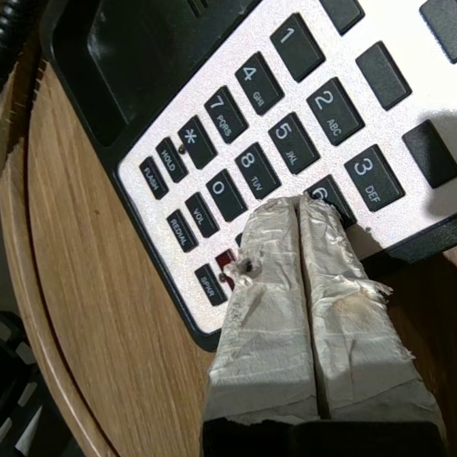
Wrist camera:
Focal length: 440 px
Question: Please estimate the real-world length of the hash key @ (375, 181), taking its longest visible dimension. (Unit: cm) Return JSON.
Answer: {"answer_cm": 1.4}

